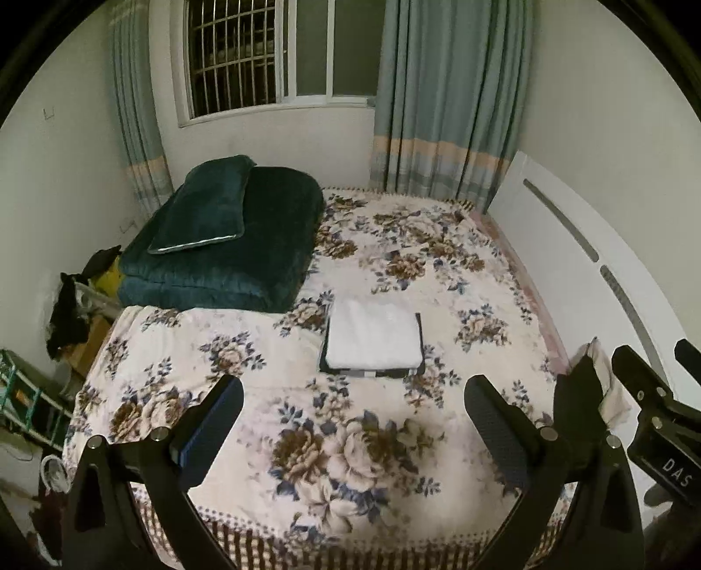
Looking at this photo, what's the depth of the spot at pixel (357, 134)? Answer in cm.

about 142.3 cm

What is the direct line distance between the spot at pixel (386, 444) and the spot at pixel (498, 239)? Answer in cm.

about 120.0 cm

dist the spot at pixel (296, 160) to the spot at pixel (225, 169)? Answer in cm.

about 61.6 cm

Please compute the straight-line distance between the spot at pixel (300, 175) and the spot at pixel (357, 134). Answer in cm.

about 55.4 cm

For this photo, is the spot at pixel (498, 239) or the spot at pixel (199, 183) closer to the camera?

the spot at pixel (199, 183)

